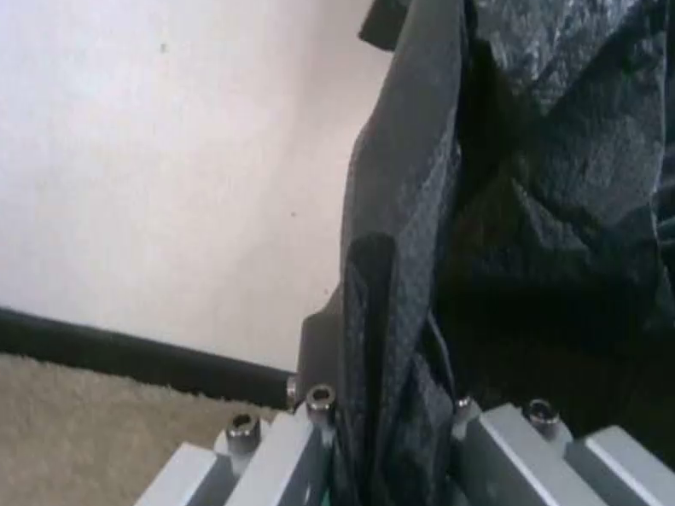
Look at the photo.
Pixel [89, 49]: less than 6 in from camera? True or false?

false

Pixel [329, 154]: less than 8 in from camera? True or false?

false

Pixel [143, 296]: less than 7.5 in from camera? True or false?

false

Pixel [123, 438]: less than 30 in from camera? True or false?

true

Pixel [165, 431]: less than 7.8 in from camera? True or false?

false

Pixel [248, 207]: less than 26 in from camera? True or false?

true

